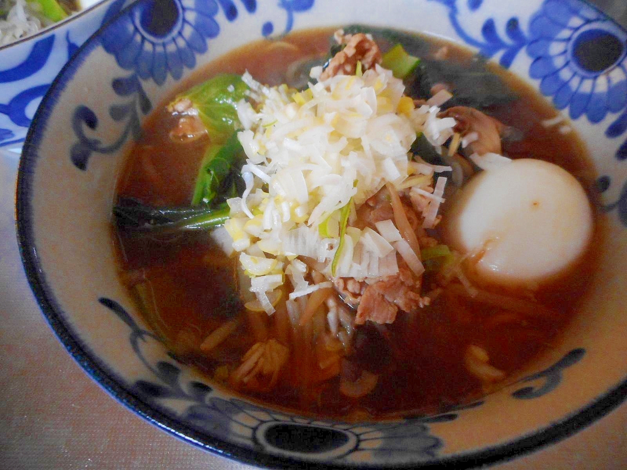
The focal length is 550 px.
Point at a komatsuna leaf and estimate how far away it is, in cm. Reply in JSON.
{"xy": [217, 104], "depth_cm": 20.2}
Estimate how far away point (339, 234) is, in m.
0.155
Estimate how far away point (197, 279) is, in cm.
16.9
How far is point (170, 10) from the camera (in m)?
0.193
